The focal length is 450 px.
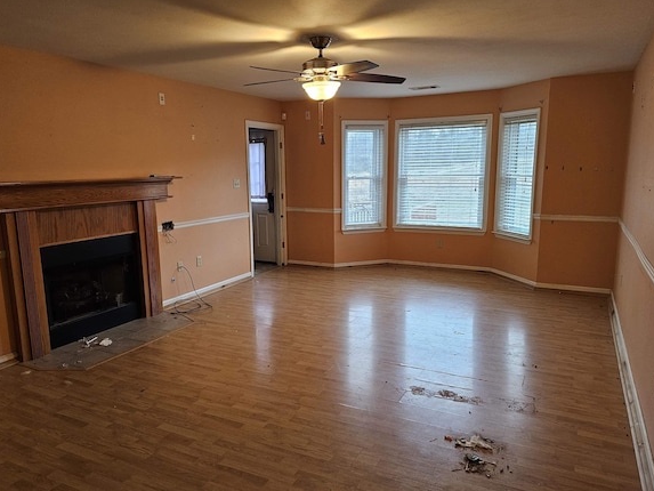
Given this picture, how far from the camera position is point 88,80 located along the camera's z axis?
13.2 ft

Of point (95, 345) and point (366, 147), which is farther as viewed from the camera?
point (366, 147)

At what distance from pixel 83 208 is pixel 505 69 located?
439cm

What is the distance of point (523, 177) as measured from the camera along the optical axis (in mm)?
5778

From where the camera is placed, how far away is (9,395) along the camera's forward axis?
306 cm

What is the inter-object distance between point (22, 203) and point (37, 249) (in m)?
0.40

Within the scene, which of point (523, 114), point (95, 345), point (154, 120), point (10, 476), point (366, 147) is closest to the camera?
point (10, 476)

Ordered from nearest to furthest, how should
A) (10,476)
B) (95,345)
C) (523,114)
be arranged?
(10,476), (95,345), (523,114)

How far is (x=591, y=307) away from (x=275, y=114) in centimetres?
486

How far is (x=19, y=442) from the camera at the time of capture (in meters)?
2.53

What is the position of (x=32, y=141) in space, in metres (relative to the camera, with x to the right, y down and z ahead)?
(-2.42, -0.86, 3.63)

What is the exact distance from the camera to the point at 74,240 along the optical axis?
3.95 meters

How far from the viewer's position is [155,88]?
472 cm

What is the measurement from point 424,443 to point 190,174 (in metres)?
4.00

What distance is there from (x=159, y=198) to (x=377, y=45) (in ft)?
8.74

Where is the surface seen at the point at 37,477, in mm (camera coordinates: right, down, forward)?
(-1470, 1176, 2242)

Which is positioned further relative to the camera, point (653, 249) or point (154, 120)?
point (154, 120)

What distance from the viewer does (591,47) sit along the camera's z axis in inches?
150

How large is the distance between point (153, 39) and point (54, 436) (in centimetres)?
281

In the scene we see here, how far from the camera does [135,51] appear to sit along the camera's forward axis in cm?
372

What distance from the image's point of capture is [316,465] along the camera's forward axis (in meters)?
2.33

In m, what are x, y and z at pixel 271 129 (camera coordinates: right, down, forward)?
(-0.85, -1.75, 6.72)
